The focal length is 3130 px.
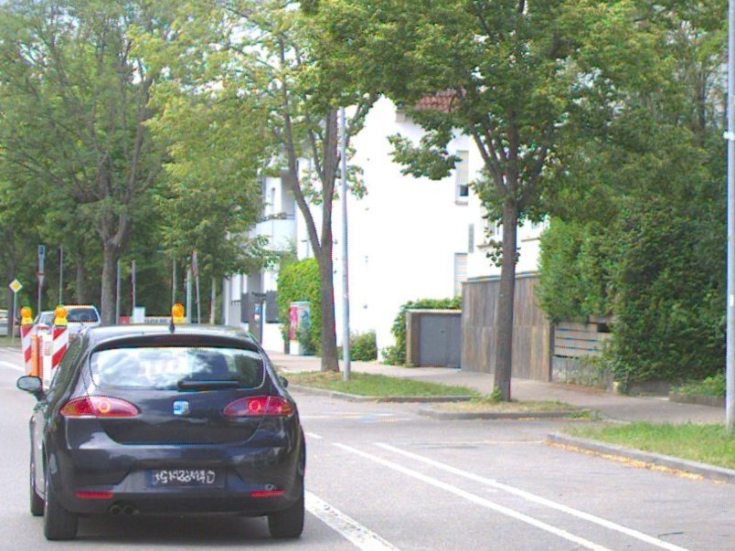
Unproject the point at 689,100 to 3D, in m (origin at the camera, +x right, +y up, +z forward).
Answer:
(5.41, 2.92, 52.58)

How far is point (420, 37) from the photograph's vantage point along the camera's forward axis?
4258cm

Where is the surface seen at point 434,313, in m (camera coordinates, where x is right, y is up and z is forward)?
(1.71, -0.98, 79.78)

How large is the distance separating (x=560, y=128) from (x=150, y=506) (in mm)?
24746

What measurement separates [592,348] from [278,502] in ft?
124

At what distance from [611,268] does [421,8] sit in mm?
11908

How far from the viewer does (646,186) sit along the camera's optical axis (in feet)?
147

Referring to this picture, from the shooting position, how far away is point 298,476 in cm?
1974

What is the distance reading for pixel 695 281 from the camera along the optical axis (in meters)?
52.2

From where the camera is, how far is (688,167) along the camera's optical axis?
44.6m

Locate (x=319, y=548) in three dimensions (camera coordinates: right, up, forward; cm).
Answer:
(-31, -174, 2004)

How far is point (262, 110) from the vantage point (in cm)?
6479

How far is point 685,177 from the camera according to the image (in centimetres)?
4464

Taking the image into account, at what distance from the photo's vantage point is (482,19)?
4307 cm

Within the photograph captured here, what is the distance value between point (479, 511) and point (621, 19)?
63.9 ft

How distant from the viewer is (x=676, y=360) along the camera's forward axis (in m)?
52.2
